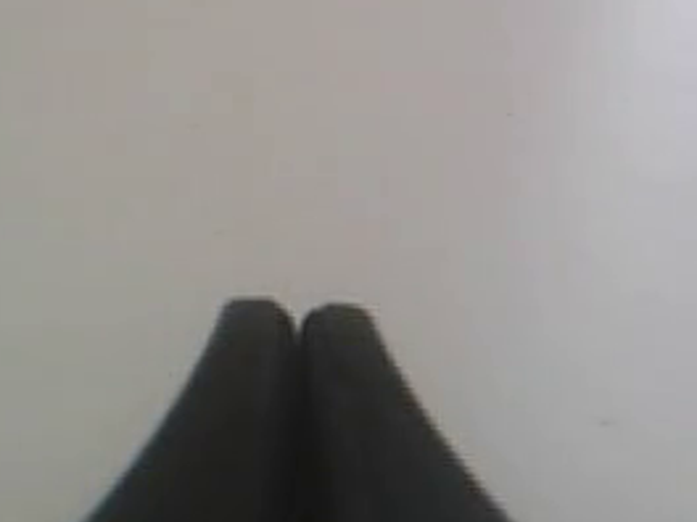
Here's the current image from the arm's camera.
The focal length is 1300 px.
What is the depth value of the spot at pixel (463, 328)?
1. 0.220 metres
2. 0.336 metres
2
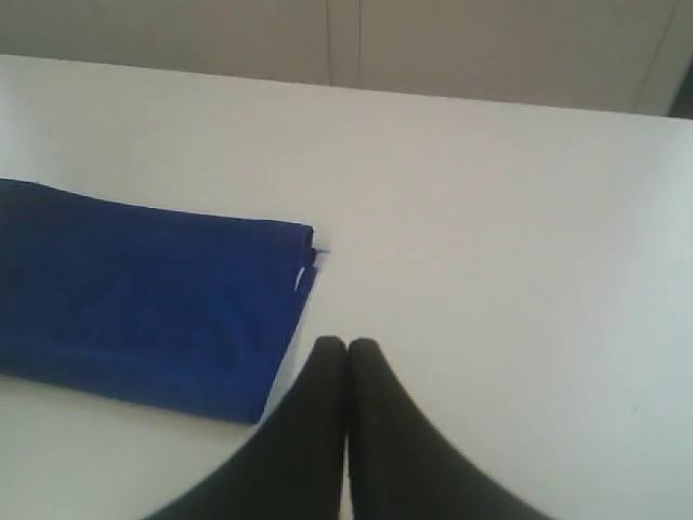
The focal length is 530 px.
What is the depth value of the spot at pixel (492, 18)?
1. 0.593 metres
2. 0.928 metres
2
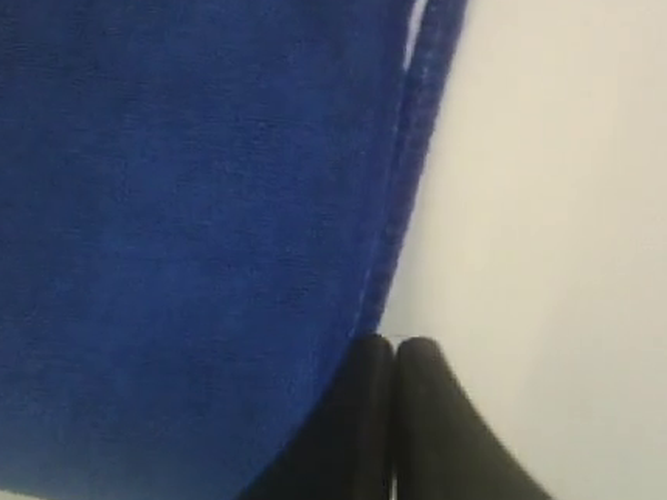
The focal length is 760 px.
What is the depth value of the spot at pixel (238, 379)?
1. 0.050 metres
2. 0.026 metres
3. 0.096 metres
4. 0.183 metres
4
